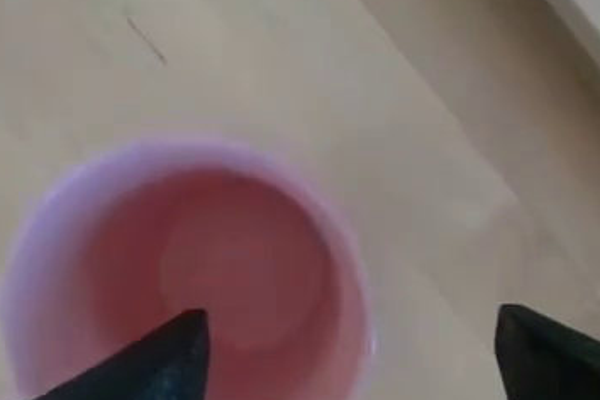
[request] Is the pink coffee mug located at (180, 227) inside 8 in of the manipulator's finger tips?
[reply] Yes.
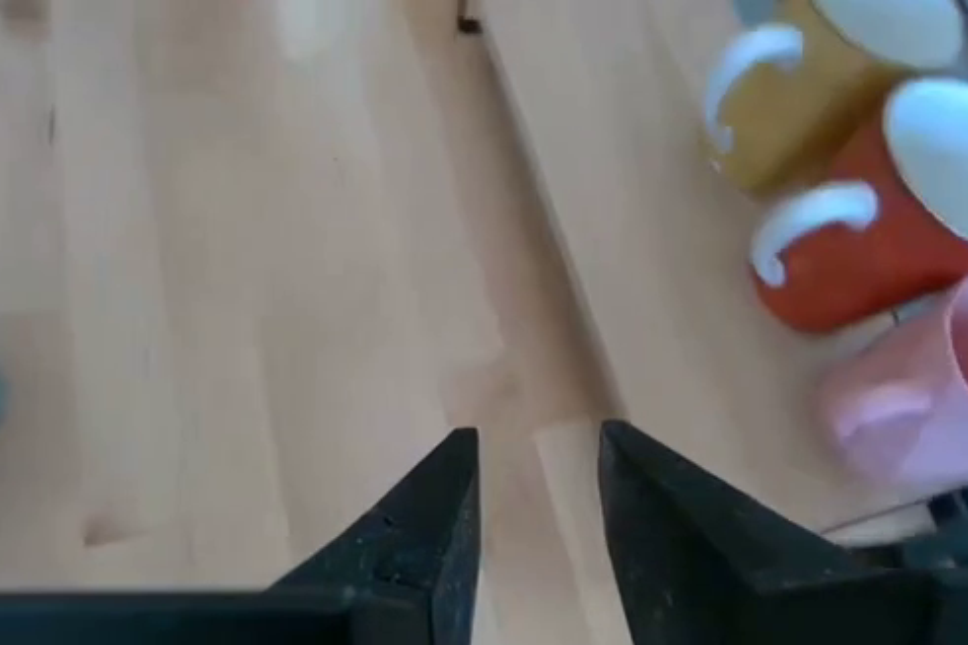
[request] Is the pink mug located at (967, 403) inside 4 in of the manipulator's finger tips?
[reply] No.
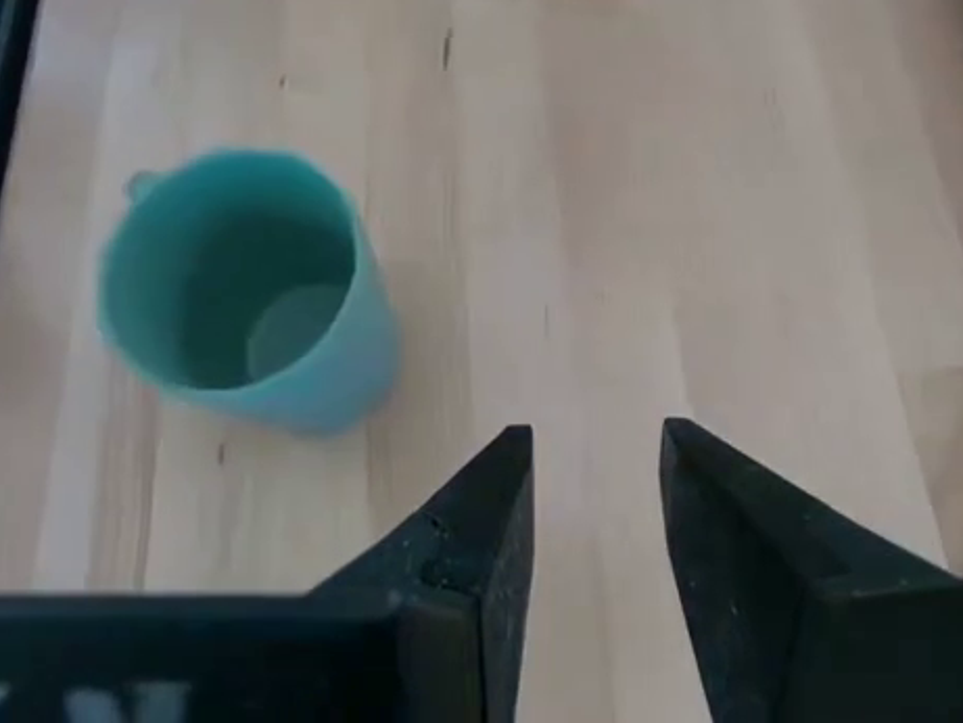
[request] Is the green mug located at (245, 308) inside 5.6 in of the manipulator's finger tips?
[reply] No.
